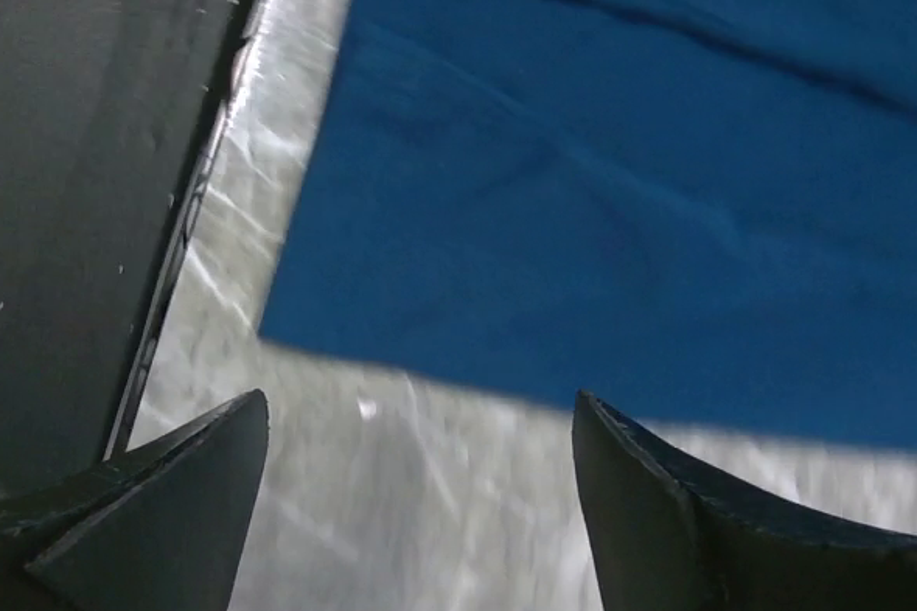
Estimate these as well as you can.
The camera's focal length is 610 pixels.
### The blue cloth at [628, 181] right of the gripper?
yep

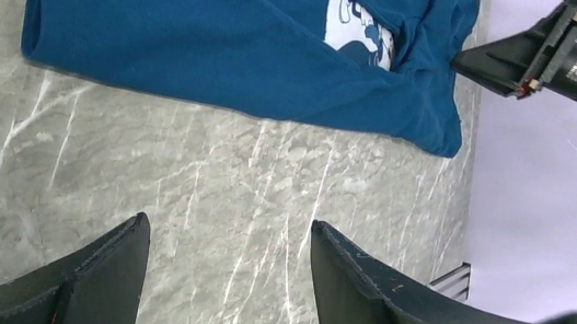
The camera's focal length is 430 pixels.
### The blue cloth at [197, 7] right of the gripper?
nope

